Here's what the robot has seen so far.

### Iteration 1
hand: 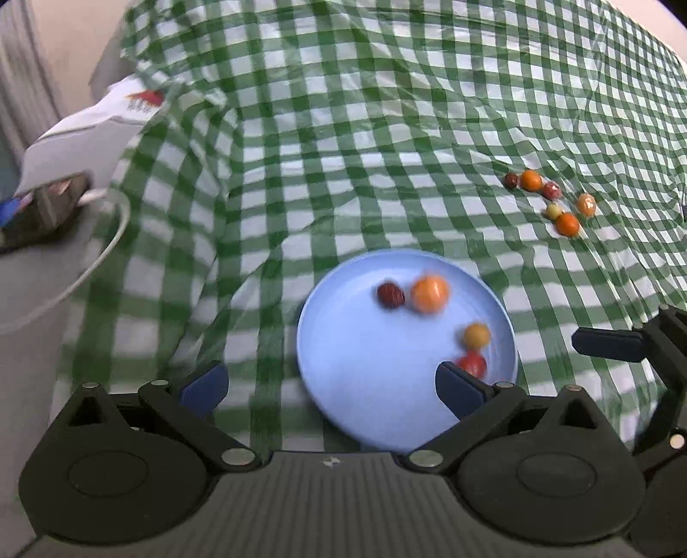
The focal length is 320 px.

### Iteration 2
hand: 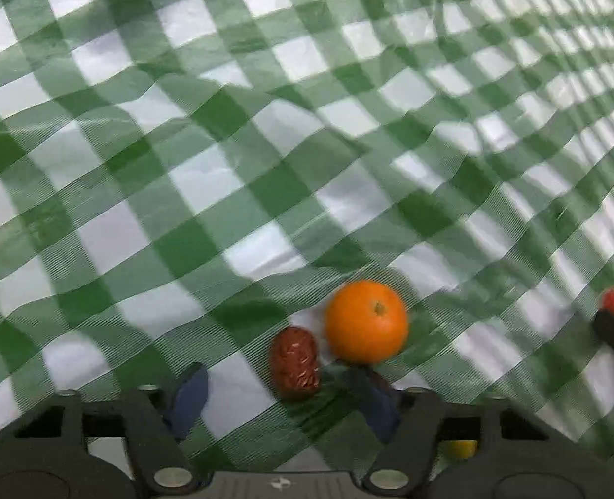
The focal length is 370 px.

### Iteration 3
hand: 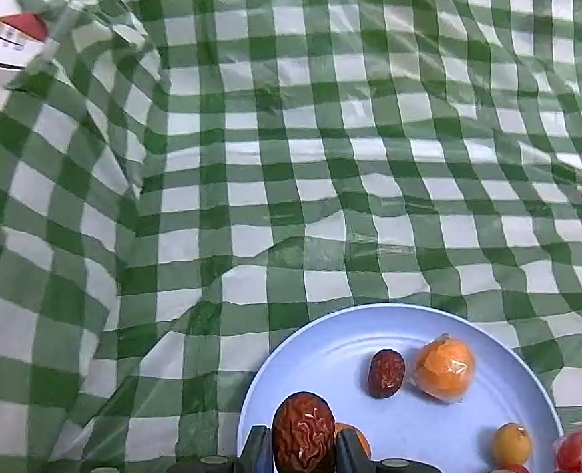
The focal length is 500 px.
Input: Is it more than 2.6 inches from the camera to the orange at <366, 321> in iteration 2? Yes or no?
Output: Yes

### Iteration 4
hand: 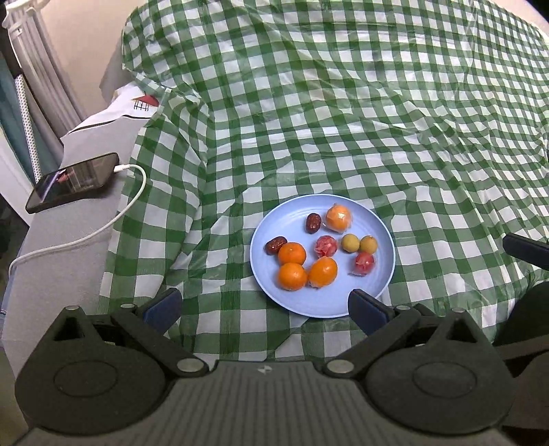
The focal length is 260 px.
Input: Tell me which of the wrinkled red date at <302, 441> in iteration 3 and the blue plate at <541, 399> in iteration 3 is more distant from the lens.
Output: The blue plate
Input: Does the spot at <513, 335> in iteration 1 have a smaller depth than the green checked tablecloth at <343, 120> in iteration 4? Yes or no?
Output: Yes
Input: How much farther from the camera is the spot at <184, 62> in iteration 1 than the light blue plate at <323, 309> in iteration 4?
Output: 3.9 inches
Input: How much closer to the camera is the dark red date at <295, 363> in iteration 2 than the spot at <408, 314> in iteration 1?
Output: 6.1 inches
